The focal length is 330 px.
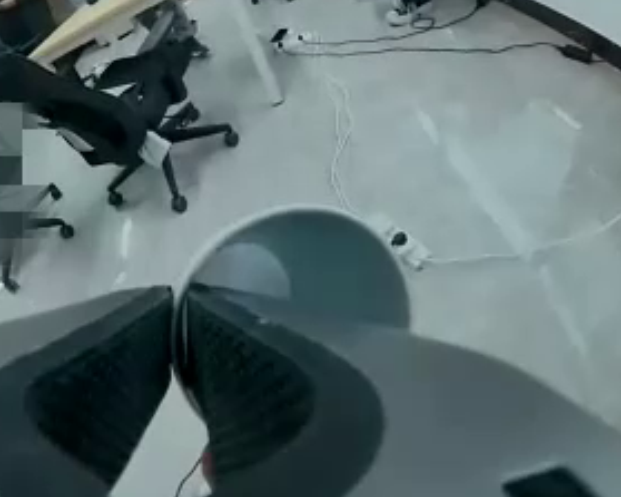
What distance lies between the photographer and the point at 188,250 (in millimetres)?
1175

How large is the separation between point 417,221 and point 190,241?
29.65 inches

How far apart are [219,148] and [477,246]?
1.06 meters

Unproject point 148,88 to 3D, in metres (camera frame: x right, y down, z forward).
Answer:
(-0.566, -0.561, 1.014)

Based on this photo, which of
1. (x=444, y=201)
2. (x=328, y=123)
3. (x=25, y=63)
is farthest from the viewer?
(x=328, y=123)

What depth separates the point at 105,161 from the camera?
105.9 cm

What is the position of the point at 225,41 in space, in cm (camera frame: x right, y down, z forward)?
(-52.4, -144.3, 203.2)

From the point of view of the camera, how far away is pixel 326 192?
1.18 metres

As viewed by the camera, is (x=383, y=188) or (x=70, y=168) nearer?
(x=383, y=188)

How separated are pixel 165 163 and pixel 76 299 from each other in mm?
662

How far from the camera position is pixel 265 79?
135.5 cm

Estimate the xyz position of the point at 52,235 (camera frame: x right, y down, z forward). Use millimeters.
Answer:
(-1237, 21, 1369)

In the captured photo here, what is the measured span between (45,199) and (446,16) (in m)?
2.45

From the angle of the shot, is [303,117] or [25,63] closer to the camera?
[25,63]

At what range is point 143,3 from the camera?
0.91 meters

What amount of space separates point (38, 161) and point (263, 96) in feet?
5.62

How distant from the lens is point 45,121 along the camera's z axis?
79.4cm

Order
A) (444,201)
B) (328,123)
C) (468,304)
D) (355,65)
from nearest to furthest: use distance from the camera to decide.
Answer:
(468,304), (444,201), (328,123), (355,65)

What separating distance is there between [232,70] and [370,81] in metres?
0.87

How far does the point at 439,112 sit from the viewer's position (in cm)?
124.2

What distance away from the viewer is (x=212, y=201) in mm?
1275

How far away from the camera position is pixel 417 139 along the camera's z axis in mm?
1207

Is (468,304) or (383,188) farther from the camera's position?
(383,188)
